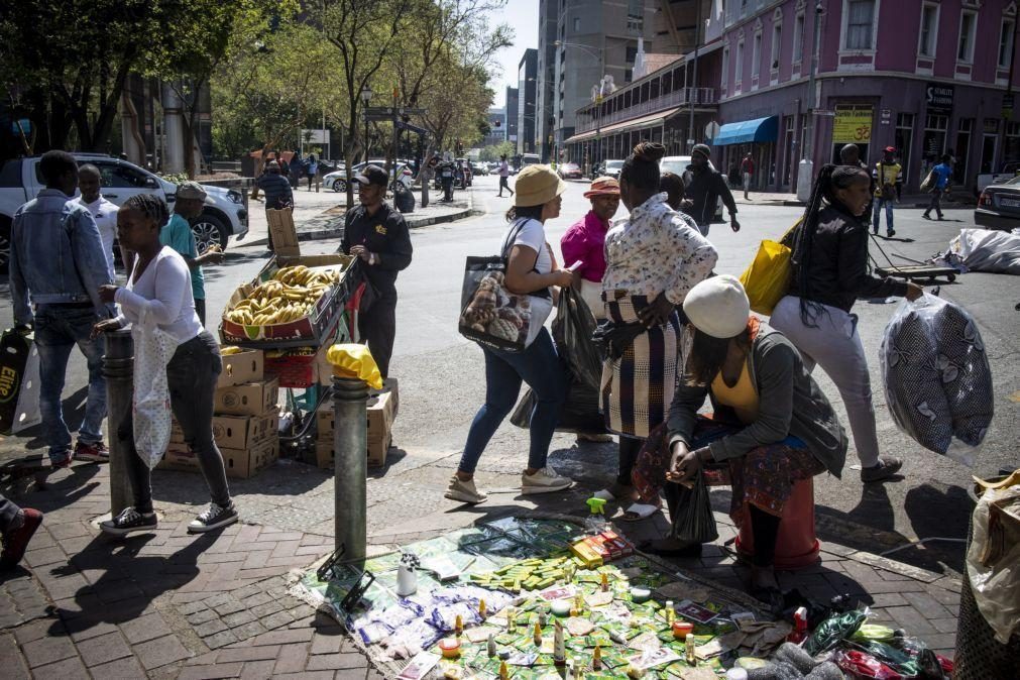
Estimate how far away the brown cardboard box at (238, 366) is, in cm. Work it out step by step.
Opposite edges: (221, 368), (264, 368)
Actual size ≈ 26.8 cm
Size in the image = 264 − 221 = 43 px
Focal length ≈ 830 px
Depth = focal length × actual size / size in the image = 830 × 26.8 / 43 = 517.3 cm
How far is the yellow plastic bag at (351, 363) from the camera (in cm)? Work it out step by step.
Opposite edges: (326, 359), (383, 378)
Actual size ≈ 26.6 cm
Size in the image = √((383 − 326)² + (378 − 359)²) = 60 px
Depth = focal length × actual size / size in the image = 830 × 26.6 / 60 = 368.0 cm
